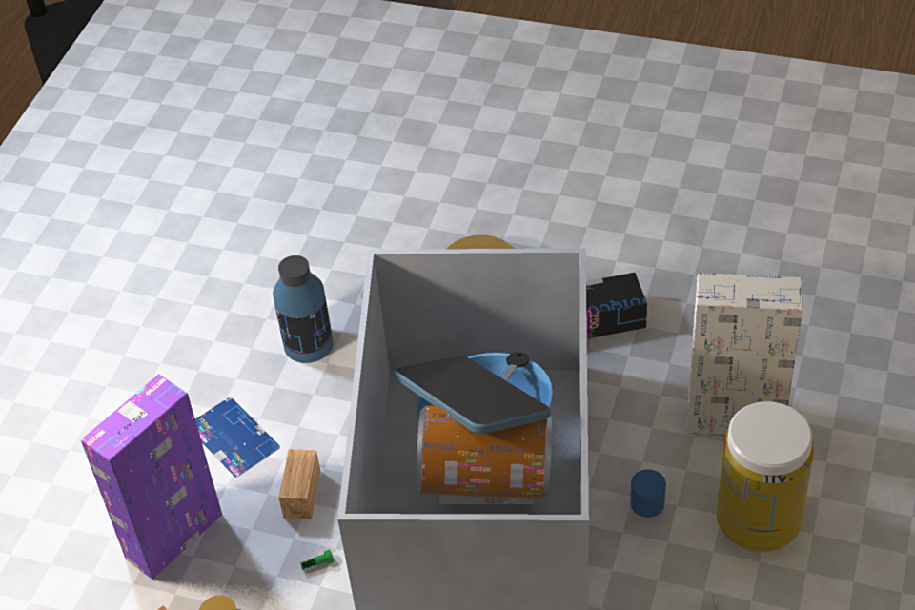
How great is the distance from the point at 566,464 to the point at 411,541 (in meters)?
0.26

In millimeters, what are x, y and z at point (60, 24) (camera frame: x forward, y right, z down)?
(2708, -665, -470)

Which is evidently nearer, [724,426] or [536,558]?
[536,558]

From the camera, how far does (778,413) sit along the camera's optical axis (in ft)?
4.55

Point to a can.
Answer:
(482,458)

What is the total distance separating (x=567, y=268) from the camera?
1490 mm

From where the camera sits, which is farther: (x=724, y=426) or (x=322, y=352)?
(x=322, y=352)

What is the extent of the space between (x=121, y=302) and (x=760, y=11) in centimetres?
202.0

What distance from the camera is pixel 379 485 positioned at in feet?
4.98

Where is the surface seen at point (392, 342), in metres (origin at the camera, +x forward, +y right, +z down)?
(1.579, -0.064, 0.037)

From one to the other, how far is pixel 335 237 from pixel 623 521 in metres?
0.47

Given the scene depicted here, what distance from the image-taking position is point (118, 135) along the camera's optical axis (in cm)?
187.9

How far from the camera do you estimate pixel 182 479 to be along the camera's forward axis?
1429 millimetres

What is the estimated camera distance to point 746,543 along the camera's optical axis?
4.714 ft

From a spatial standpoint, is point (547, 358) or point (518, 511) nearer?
point (518, 511)

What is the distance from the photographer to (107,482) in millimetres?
1372

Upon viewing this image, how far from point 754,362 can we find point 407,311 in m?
0.33

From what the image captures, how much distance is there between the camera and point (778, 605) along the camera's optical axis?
4.622 feet

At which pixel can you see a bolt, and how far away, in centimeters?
(318, 559), 145.7 centimeters
